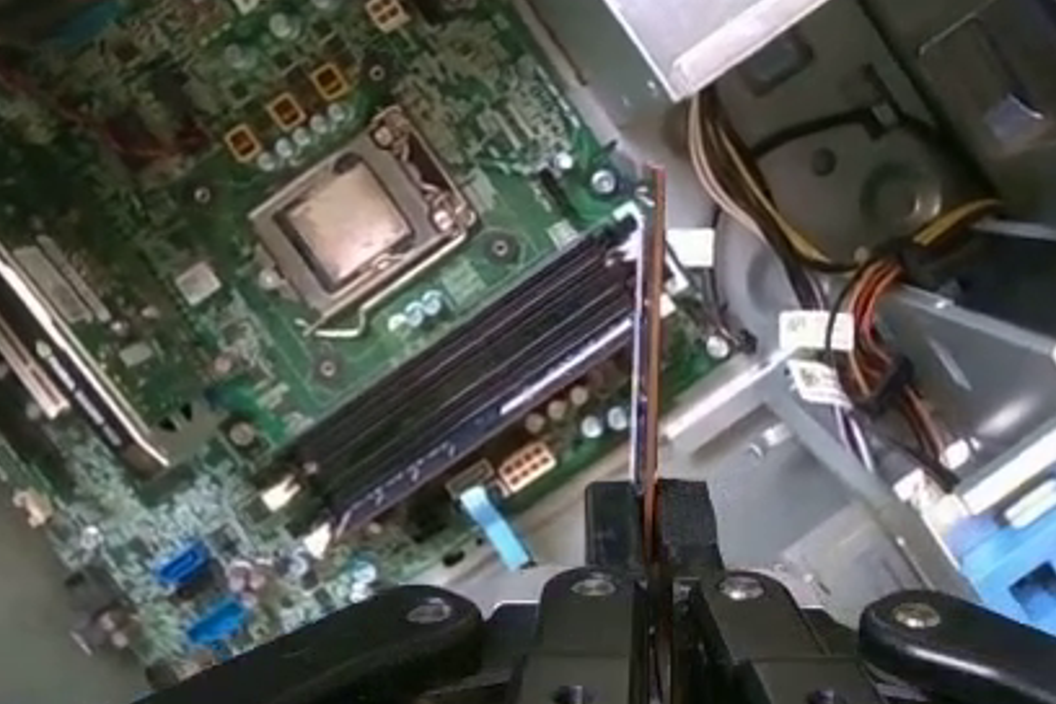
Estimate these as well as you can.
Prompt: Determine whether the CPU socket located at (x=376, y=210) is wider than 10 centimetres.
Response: Nope

